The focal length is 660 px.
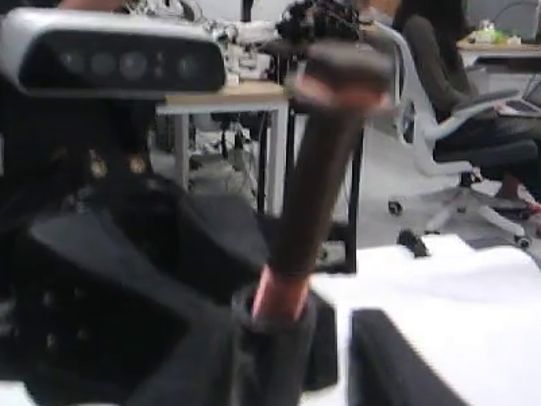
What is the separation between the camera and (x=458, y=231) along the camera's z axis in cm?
288.8

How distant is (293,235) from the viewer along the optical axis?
11.6cm

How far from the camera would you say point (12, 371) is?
0.625 ft

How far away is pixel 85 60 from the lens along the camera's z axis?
21.6 cm

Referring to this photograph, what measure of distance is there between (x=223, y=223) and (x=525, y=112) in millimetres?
2716

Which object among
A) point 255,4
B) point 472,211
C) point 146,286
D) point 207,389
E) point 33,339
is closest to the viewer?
point 207,389

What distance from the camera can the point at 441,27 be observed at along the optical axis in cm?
261.6

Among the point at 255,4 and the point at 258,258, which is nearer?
the point at 258,258

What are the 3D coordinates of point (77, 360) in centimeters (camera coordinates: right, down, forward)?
(-5.0, 4.1, 17.6)

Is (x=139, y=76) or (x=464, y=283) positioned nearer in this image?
(x=139, y=76)

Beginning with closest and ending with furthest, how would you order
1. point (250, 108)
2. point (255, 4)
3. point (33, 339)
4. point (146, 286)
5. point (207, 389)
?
point (207, 389), point (146, 286), point (33, 339), point (250, 108), point (255, 4)

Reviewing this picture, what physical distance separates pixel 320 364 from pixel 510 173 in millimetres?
2888

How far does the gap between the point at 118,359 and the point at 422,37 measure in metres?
2.58

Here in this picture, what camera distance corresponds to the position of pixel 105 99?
9.05 inches

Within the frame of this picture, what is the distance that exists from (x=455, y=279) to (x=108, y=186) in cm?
60.2

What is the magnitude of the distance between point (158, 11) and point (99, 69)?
8.624ft

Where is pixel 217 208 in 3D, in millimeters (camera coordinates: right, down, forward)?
(-16, 2, 204)

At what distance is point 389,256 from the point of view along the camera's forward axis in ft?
2.66

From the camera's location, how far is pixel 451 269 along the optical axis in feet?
2.51

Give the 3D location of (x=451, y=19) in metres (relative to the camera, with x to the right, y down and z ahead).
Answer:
(0.729, -0.740, 2.612)

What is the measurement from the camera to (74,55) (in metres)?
0.21

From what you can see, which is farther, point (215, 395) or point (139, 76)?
point (139, 76)

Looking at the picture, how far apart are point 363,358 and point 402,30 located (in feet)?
8.86
